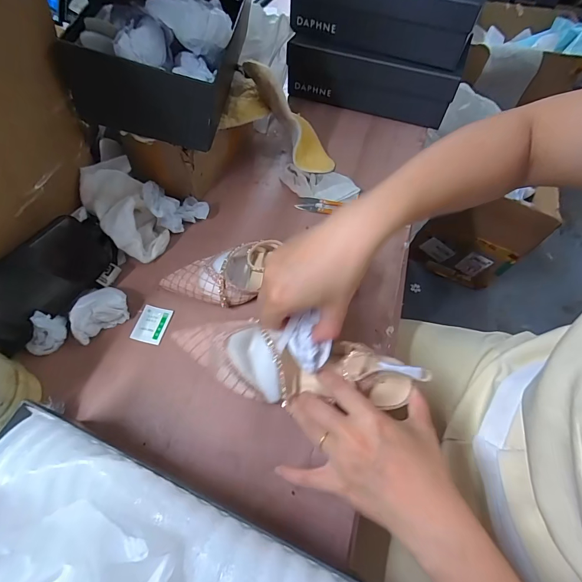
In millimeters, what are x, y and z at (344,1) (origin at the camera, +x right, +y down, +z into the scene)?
(83, -457, 530)

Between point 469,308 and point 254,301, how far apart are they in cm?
110.4

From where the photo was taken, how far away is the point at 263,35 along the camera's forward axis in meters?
0.56

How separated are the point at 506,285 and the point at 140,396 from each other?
135.9 cm

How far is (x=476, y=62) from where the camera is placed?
1227 millimetres

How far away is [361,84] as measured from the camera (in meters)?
0.60

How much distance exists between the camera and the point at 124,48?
0.33m

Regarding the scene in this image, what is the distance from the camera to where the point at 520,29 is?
1448 mm

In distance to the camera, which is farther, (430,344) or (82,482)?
(430,344)

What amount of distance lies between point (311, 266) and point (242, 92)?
0.34 meters

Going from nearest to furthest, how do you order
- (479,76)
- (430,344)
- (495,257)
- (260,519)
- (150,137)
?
(260,519)
(150,137)
(430,344)
(495,257)
(479,76)

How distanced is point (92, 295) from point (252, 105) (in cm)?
32.5

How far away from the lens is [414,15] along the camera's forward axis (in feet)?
1.66

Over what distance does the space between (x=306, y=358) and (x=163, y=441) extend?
16.7 cm

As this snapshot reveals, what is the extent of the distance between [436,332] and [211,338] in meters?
0.33

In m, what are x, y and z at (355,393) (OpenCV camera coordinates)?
(0.053, 0.084, 0.305)

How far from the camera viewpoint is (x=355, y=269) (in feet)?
0.90

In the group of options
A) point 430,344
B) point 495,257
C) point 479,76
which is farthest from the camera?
point 479,76

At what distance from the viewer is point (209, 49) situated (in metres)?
0.37

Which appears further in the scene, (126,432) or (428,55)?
(428,55)

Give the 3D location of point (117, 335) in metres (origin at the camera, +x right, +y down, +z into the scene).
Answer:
(-0.202, 0.050, 0.411)

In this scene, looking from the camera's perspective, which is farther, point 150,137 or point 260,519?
point 150,137

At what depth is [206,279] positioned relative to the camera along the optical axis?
1.339 ft
